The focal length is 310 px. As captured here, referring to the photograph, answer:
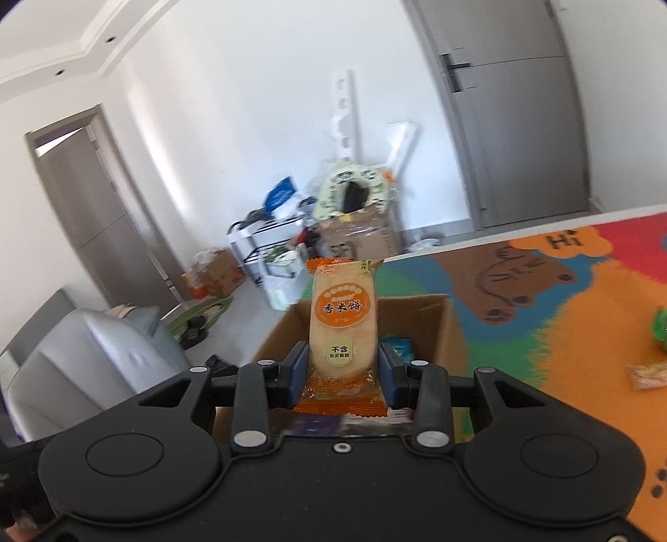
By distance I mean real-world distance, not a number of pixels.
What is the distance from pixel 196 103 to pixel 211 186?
663 mm

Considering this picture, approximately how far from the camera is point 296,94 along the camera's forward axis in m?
1.63

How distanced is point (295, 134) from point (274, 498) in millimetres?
1992

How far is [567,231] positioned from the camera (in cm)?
38.8

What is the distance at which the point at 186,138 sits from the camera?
195.6 centimetres

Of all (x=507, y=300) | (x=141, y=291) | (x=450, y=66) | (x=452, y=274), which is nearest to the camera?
(x=507, y=300)

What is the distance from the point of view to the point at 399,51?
1361 millimetres

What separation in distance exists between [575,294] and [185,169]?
251.3 cm

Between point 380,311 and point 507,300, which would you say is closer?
point 380,311

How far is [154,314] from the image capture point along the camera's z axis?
4.270 feet

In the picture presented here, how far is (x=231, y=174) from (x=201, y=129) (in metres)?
0.42

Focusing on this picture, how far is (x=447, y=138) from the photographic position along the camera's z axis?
5.193ft

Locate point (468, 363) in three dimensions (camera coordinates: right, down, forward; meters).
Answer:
(0.127, 0.089, 0.287)

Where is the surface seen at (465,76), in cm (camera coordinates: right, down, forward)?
(66.9, -108.2, 135.1)

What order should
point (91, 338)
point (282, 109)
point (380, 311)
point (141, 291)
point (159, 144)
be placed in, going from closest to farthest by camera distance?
point (380, 311) → point (91, 338) → point (282, 109) → point (159, 144) → point (141, 291)

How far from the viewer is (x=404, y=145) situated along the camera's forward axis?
1540 millimetres

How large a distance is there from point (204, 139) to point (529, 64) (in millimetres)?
2159

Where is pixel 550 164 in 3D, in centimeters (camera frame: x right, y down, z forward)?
(124.2, -66.5, 147.5)

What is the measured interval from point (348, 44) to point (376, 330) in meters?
1.82

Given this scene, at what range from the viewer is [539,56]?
1.14 metres

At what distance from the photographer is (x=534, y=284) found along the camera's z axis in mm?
336

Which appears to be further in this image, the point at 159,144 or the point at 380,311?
the point at 159,144
